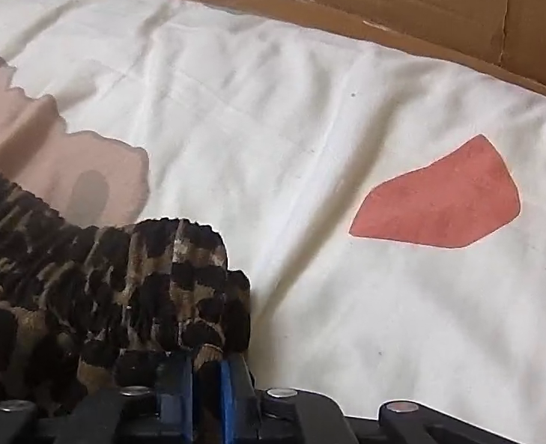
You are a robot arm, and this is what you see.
Operator: Depth to the spot at [67, 157], please. In centimeters, please.
Robot: 26
Operator: Please give distance of the spot at [389, 233] from the bed at [440, 295]. In centimeters, please.
Robot: 3
Operator: Straight-line distance, the spot at [524, 59] to the spot at [67, 157] (centimeters)?
Robot: 27
Operator: What is the depth value of the bed at [440, 295] (centimeters)?
Robot: 20
Operator: Which is at a greater distance from the camera, the spot at [407, 146] or the spot at [524, 59]?
Robot: spot at [524, 59]
Operator: From this vantage point, how far off is the spot at [389, 233] (centimeters)?
Robot: 22
